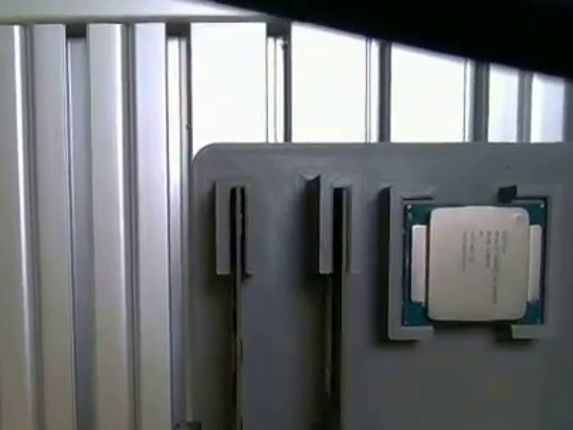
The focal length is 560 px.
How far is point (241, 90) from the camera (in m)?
0.224
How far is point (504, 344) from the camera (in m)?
0.222
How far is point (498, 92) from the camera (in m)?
0.225
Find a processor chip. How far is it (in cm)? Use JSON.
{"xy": [478, 244], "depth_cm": 20.5}
